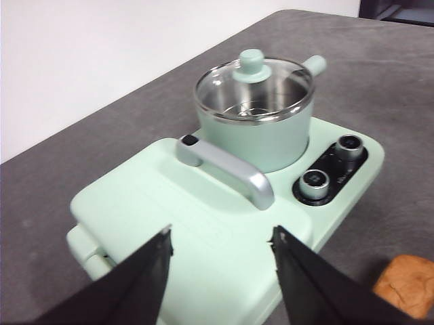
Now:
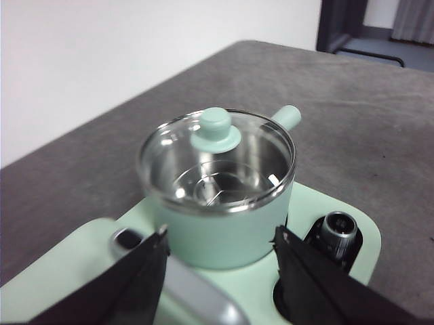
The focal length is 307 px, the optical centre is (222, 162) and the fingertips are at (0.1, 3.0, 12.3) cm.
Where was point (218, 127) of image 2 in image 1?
[254, 62]
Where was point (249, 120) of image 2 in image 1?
[280, 65]
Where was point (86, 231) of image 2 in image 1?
[158, 144]
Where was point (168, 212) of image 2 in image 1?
[218, 125]
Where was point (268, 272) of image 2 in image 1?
[291, 175]
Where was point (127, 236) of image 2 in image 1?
[189, 138]
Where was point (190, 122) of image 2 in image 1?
[233, 67]
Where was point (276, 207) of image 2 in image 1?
[295, 123]
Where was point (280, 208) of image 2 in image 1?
[299, 125]
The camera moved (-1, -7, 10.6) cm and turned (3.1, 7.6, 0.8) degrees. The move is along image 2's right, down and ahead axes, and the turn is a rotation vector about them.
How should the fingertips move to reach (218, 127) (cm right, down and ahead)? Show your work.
Same point in image 1: (254, 62)
Lens distortion: small
With the camera's turn undone = (254, 62) rotated by (-3.1, -7.6, -0.8) degrees = (212, 80)
Parallax in y = 80 - 127 = -47 px
Pixels from centre = 80 - 162 = -82 px
Depth = (focal length × move down - pixels from centre × move ahead) / parallax = (307 × (-7) - (-82) × 10.6) / (-47) = (-2149 - (-869.2)) / (-47) = -1279.8 / (-47) = 27.2 cm
Right of the camera = (x - centre x) × depth / focal length = (218 - 222) × 27.2 / 307 = -0.4 cm
Down from the camera = (y - centre y) × depth / focal length = (127 - 162) × 27.2 / 307 = -3.1 cm
Offset = (right, down, depth) - fingertips = (-0.4, -3.1, 27.2) - (0.1, 3.0, 12.3) = (-0.5, -6.1, 14.9) cm
Is that point where the fingertips would close? no
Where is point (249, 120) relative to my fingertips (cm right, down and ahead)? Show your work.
Same point in image 1: (280, 65)
Lens distortion: small
With the camera's turn undone = (280, 65) rotated by (-3.1, -7.6, -0.8) degrees = (237, 84)
Parallax in y = 84 - 120 = -36 px
Pixels from centre = 84 - 162 = -78 px
Depth = (focal length × move down - pixels from centre × move ahead) / parallax = (307 × (-7) - (-78) × 10.6) / (-36) = (-2149 - (-826.8)) / (-36) = -1322.2 / (-36) = 36.7 cm
Right of the camera = (x - centre x) × depth / focal length = (249 - 222) × 36.7 / 307 = 3.2 cm
Down from the camera = (y - centre y) × depth / focal length = (120 - 162) × 36.7 / 307 = -5.0 cm
Offset = (right, down, depth) - fingertips = (3.2, -5.0, 36.7) - (0.1, 3.0, 12.3) = (3.1, -8.0, 24.4) cm
Is that point where the fingertips would close? no
